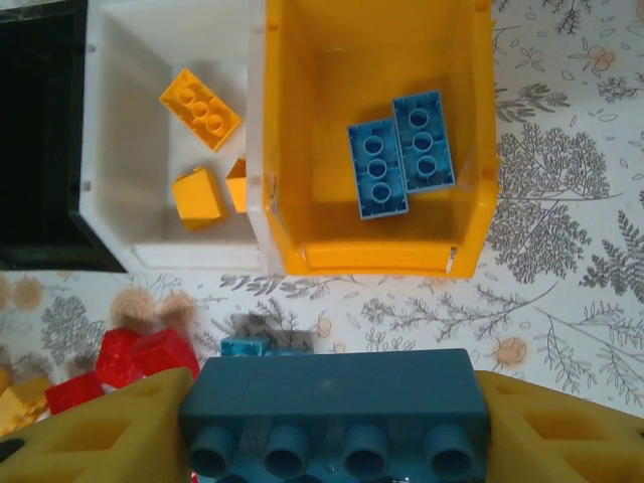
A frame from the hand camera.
how wide the blue brick at 424,143 is?
1.2 inches
Tell me how far into the scene the orange-yellow open-top plastic bin sits, measured from the camera.
11.5 inches
Before I go further, how long is the blue brick at 424,143?
2.5 inches
Distance of the red lego at 84,387 relative to the orange-yellow open-top plastic bin at 340,55?
12.8 inches
Which sits in front relative to the camera, the blue brick at 424,143 or the blue lego at 387,417?
the blue lego
What is the distance between the blue lego at 387,417 and the blue brick at 424,143, measured point to point?
8.8 inches
